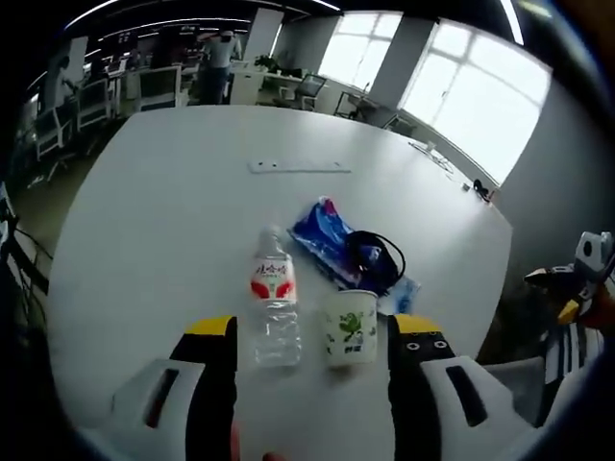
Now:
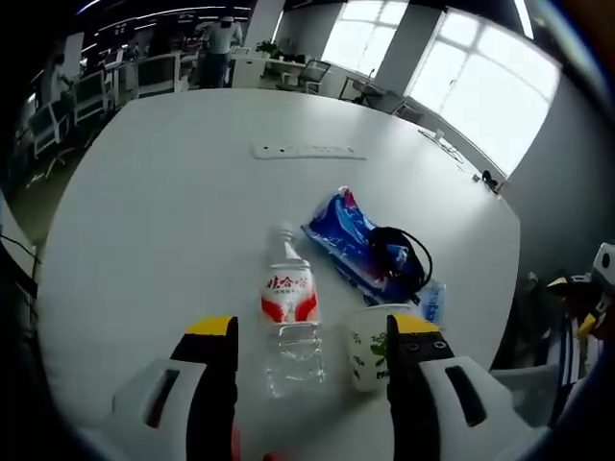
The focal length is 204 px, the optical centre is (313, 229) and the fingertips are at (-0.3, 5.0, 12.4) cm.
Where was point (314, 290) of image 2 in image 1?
[293, 276]
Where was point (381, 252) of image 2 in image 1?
[356, 251]
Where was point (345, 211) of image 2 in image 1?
[325, 217]
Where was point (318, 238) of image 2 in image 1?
[301, 239]
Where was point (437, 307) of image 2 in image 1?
[410, 301]
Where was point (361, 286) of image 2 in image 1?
[337, 280]
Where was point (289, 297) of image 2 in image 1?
[272, 280]
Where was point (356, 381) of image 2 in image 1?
[329, 357]
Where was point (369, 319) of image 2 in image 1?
[339, 302]
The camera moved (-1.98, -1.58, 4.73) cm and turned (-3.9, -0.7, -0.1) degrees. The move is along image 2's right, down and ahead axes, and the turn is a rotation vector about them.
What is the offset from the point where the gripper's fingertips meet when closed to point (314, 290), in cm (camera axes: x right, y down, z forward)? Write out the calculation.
Match in image 1: (293, 276)
Lens distortion: small
With the camera's turn undone = (293, 276) rotated by (3.9, 0.7, 0.1) degrees = (296, 262)
Shift in y = 262 − 290 = -28 px
Pixels from centre = 262 − 229 = 33 px
Depth = (focal length × move down − pixels from centre × move ahead) ÷ shift = (204 × (-1.58) − 33 × 4.73) ÷ (-28) = (-322.32 − 156.09) ÷ (-28) = -478.41 ÷ (-28) = 17.1 cm
Right of the camera ≈ 0.1 cm
Down from the camera ≈ 5.3 cm
Offset = (right, down, depth) − fingertips = (0.1, 5.3, 17.1) − (-0.3, 5.0, 12.4) = (0.4, 0.3, 4.7) cm
Between the fingers? no
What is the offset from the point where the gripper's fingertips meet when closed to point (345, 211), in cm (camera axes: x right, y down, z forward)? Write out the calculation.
Match in image 1: (325, 217)
Lens distortion: too large to triangulate
Depth ≈ 25.8 cm
Right of the camera = (x − centre x) × depth ÷ focal length = (345 − 313) × 25.8 ÷ 204 = 4.0 cm
Down from the camera = (y − centre y) × depth ÷ focal length = (211 − 229) × 25.8 ÷ 204 = -2.3 cm
Offset = (right, down, depth) − fingertips = (4.0, -2.3, 25.8) − (-0.3, 5.0, 12.4) = (4.3, -7.3, 13.4) cm
Between the fingers? no
